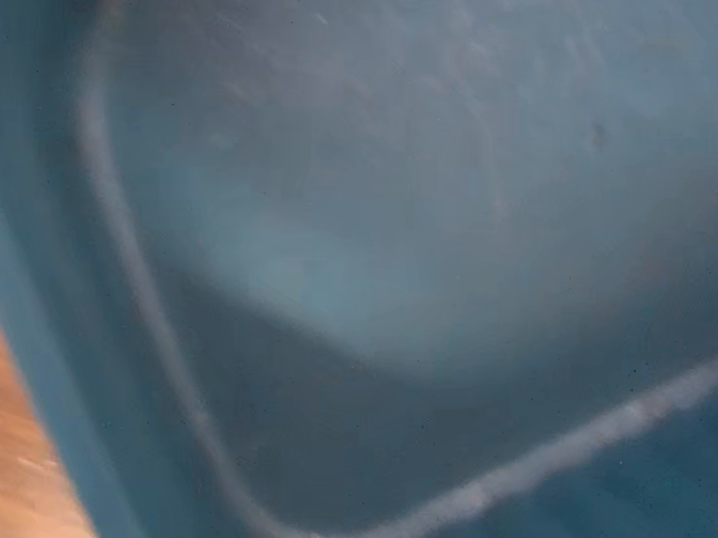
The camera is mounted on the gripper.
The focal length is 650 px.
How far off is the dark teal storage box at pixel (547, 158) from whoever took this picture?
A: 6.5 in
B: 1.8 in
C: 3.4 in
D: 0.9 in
A
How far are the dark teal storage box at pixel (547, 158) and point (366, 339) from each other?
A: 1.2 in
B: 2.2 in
B
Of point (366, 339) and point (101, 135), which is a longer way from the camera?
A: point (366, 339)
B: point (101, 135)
A
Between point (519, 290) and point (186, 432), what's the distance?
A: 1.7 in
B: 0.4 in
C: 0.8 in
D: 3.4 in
D
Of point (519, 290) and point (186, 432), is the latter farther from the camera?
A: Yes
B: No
B
